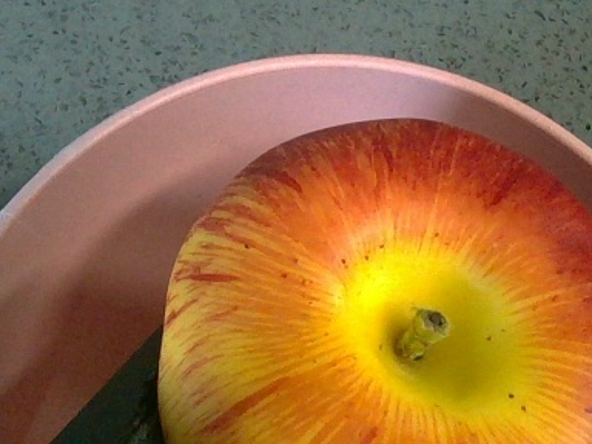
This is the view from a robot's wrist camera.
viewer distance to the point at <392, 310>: 7.6 cm.
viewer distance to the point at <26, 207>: 10.5 cm.
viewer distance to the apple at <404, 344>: 7.4 cm.
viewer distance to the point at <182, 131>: 12.1 cm.
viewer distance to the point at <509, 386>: 7.1 cm.
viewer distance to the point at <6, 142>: 17.4 cm.
